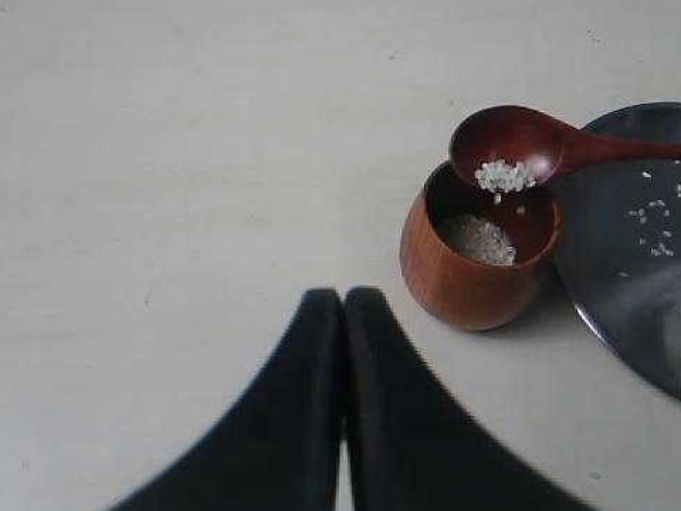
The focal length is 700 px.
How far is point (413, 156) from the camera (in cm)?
45.1
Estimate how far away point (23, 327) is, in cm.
37.3
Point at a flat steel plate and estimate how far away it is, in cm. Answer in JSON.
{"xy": [634, 274], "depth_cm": 40.7}
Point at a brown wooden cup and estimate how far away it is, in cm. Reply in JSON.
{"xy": [471, 274], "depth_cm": 32.6}
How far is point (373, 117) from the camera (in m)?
0.468
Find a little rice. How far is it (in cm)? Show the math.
Position in the image: (502, 178)
Opposite edges: (476, 180), (532, 172)
Span in the image = √((532 - 476)² + (180 - 172)²) = 57 px
Actual span ≈ 2.7 cm
Depth = focal length · actual span / span in the image = 700 · 2.7 / 57 = 33.2 cm
